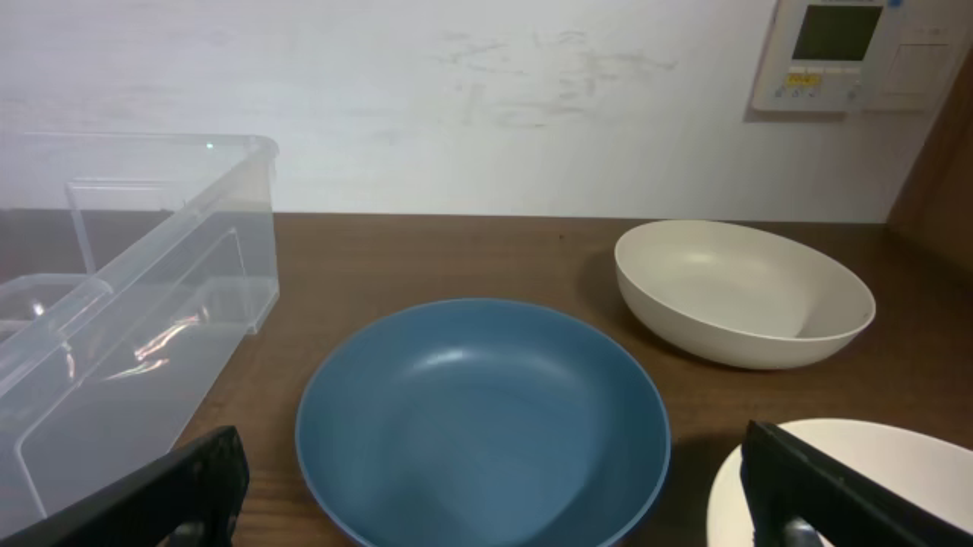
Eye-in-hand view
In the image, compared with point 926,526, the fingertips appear higher.
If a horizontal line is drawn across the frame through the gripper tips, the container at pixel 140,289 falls above it.
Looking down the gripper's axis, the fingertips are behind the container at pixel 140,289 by 14.9 cm.
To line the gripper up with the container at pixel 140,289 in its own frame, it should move 17.4 cm left and 4.0 cm down.
